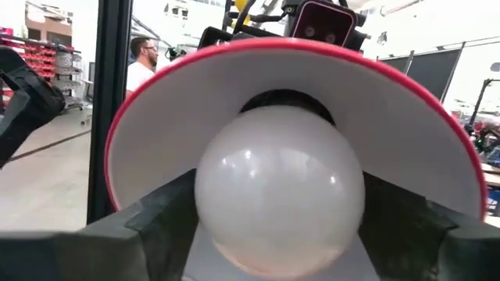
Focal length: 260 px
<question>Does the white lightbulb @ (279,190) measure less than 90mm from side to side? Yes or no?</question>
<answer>yes</answer>
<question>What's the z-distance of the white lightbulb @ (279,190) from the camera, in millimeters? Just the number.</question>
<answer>68</answer>
